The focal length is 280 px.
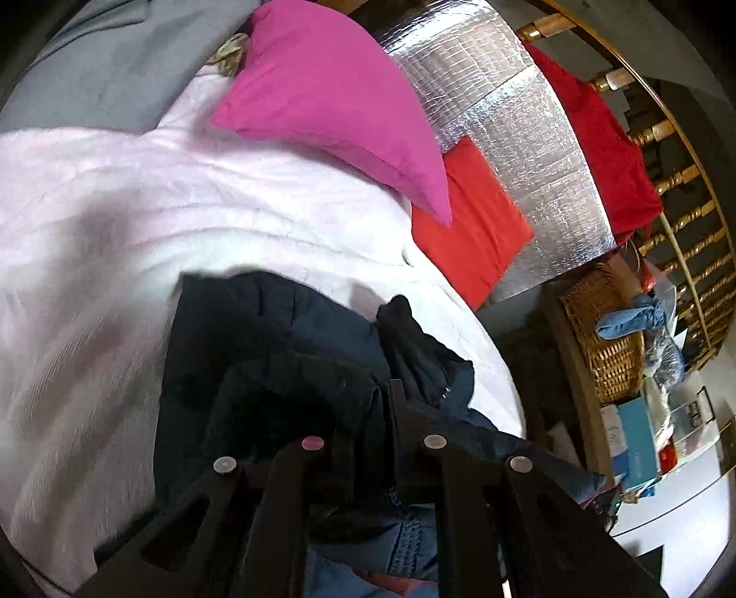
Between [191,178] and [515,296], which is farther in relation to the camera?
[515,296]

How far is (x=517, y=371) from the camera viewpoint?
1114 millimetres

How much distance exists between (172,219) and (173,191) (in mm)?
39

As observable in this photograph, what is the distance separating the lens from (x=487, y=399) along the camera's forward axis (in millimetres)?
532

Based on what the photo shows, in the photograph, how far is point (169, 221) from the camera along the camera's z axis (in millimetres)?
174

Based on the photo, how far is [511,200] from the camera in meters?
0.758

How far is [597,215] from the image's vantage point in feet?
2.229

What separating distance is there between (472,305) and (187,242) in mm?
742

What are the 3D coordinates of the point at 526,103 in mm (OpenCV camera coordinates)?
(449, -601, 530)

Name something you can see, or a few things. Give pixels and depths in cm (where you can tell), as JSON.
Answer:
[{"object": "magenta pillow", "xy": [331, 101], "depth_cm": 20.4}, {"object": "pale pink bedspread", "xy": [137, 221], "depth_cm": 15.0}, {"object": "silver foil mat", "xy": [528, 137], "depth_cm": 60.7}, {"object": "folded orange-red cloth", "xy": [474, 221], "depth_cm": 69.4}, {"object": "dark navy garment", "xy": [285, 340]}, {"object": "wicker basket", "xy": [616, 365]}]

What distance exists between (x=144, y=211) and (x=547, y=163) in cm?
95.5

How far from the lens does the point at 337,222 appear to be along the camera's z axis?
34.0 centimetres

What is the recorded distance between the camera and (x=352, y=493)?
0.064 meters

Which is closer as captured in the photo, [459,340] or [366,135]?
[366,135]

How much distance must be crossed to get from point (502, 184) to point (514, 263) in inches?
11.72

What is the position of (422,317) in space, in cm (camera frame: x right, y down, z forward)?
(8.9, 0.3, 44.8)

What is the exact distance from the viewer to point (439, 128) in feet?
2.144
